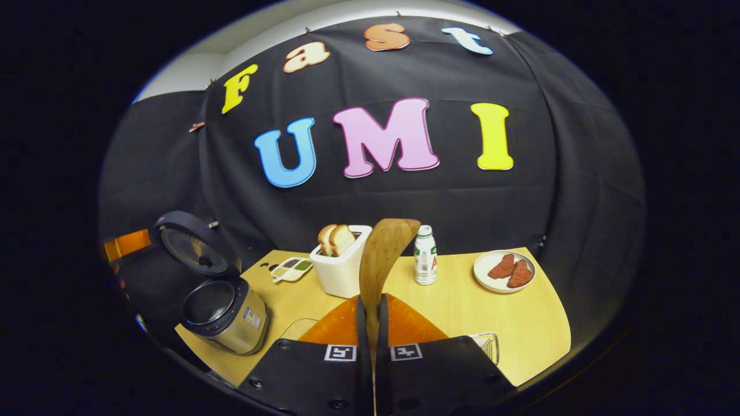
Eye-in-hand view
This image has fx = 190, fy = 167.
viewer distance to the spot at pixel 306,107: 64.5cm
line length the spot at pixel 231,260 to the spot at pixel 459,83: 99.6cm
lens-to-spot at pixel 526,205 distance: 61.1cm
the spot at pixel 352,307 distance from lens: 11.1cm
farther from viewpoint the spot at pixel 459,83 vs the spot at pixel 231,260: the spot at pixel 459,83
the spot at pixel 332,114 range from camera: 64.2cm
